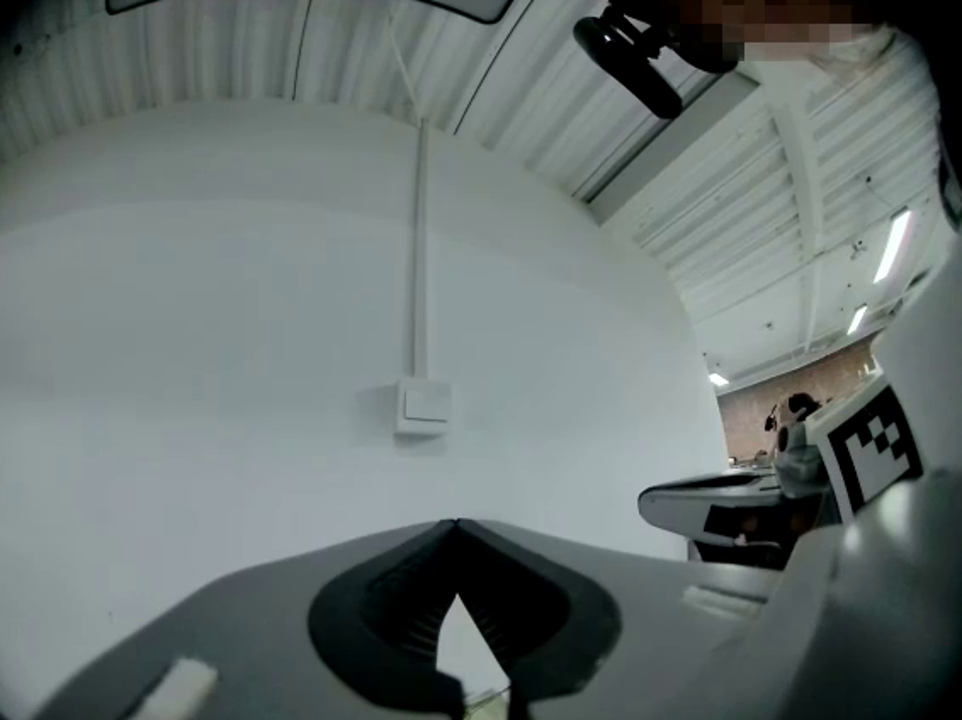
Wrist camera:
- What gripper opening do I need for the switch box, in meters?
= 0.082
